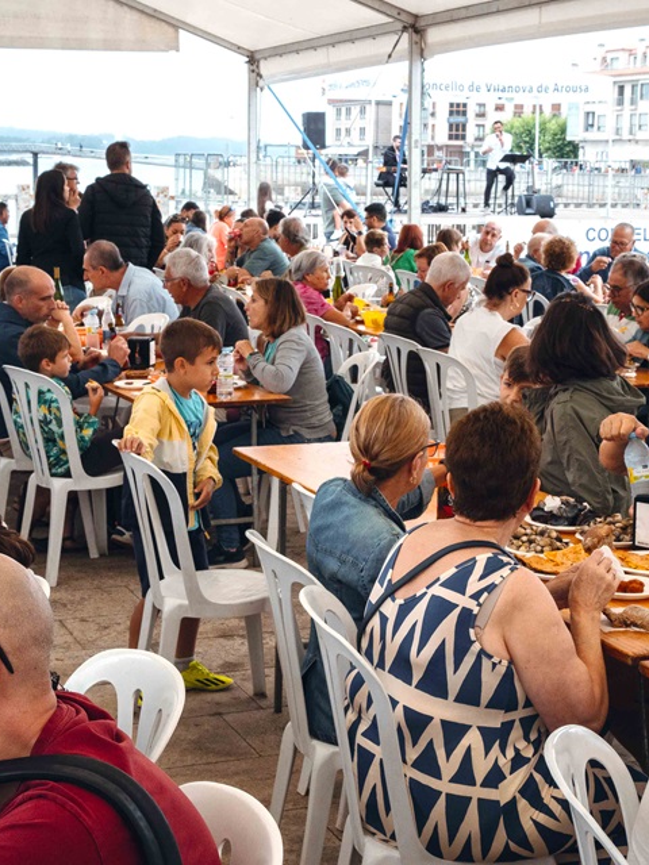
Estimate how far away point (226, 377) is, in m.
5.473
